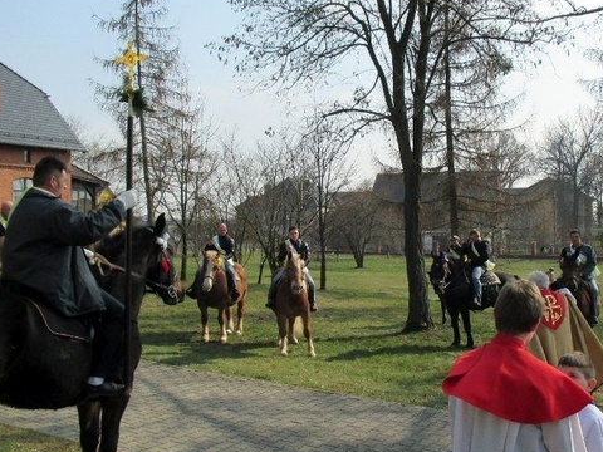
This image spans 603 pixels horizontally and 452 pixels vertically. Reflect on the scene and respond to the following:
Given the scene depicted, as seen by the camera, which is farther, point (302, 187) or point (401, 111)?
point (302, 187)

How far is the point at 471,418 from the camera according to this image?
3362 millimetres

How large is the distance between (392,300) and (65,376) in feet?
69.9

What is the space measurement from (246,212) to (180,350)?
16.6m

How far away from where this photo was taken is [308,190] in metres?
31.1

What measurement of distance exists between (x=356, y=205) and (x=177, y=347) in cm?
3398

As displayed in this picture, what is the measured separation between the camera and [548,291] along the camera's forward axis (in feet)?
23.0

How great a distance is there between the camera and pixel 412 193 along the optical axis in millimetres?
16974

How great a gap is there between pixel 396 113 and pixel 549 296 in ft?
34.3

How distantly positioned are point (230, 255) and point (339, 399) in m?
7.52

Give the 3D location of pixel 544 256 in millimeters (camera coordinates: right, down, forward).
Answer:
(20510, 2599, 55405)

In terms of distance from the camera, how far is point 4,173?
4006 cm

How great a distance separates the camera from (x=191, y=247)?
35.6m

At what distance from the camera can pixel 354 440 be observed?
7.86m

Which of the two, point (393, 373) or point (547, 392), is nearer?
point (547, 392)

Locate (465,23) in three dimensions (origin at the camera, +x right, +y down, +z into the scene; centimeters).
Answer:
(393, -486, 1589)

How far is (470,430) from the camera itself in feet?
11.1

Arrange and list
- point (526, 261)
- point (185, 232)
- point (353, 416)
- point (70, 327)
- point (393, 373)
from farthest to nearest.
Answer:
point (526, 261) → point (185, 232) → point (393, 373) → point (353, 416) → point (70, 327)

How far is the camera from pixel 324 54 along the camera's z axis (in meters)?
16.9

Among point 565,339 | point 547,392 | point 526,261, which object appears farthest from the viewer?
point 526,261

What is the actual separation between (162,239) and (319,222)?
24.4 m

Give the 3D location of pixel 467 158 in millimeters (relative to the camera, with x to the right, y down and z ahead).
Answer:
(5749, -2325, 22894)

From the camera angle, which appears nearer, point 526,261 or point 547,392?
point 547,392
